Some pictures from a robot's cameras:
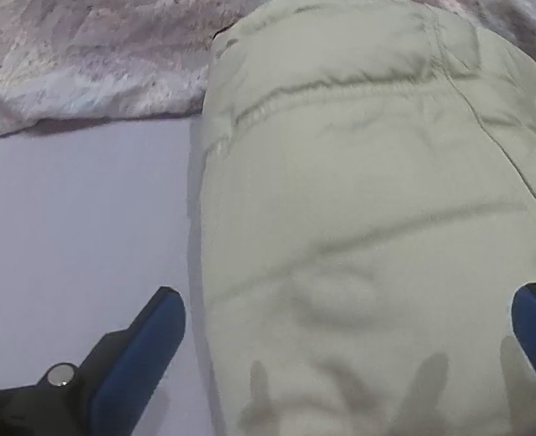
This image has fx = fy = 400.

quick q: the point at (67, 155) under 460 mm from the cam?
yep

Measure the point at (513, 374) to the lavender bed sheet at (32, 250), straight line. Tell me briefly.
Roughly 330 mm in a straight line.

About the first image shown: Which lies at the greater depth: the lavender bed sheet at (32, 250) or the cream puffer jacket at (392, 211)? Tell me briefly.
That would be the lavender bed sheet.

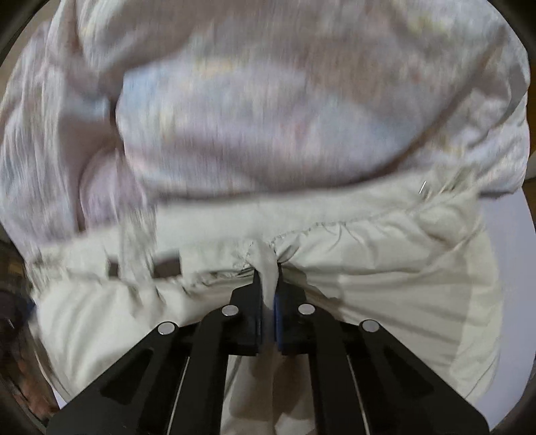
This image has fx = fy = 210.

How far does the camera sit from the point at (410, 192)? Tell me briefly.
Close to 128 mm.

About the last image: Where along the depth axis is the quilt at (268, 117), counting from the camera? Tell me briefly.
It's about 123 mm away.

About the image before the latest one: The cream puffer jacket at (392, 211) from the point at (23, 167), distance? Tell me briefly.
roughly 342 mm

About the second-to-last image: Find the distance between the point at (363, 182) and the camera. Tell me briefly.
It's about 171 mm away.

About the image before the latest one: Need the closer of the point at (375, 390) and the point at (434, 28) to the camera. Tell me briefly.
The point at (375, 390) is closer.

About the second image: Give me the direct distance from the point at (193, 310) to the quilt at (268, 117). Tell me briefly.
Close to 127 mm.

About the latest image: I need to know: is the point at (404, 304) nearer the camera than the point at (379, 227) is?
yep

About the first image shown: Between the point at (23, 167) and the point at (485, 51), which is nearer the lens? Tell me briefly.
The point at (485, 51) is the nearer one.

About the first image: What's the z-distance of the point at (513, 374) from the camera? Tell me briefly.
Somewhere near 126 mm.

